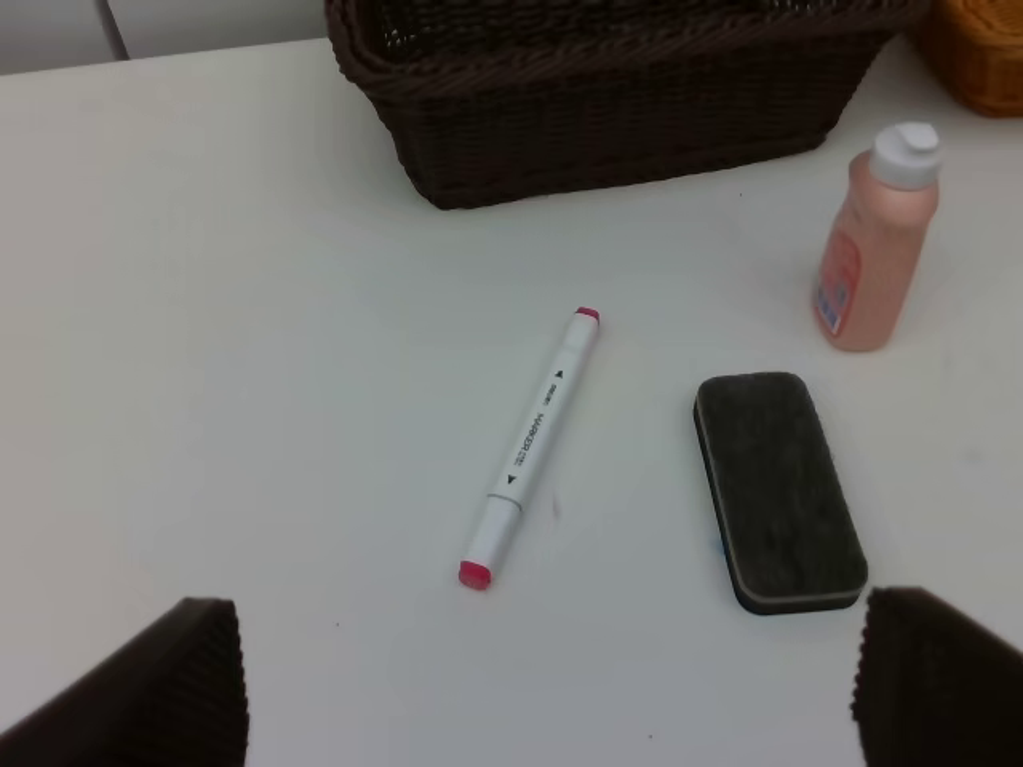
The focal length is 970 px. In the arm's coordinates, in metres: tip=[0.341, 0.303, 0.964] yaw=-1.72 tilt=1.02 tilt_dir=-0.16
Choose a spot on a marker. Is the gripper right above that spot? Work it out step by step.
Marker: pixel (534, 445)
Going straight down, the gripper lands: below the picture
Offset right in the picture ≈ 0.008 m
Offset up in the picture ≈ 0.191 m
Picture right, in the arm's axes = (cos(yaw), sin(yaw)) = (cos(-1.72), sin(-1.72)) = (-0.149, -0.989)
Picture up, in the arm's axes = (-sin(yaw), cos(yaw)) = (0.989, -0.149)
Move = offset right × picture right + offset up × picture up = 0.008 × (-0.149, -0.989) + 0.191 × (0.989, -0.149) = (0.188, -0.036) m
New position = tip + move = (0.341, 0.303) + (0.188, -0.036) = (0.529, 0.267) m
Length of the move = √(0.188² + (-0.036)²) = 0.191 m
Lined up (within 0.02 m)? 0.191 ≥ 0.02, so no
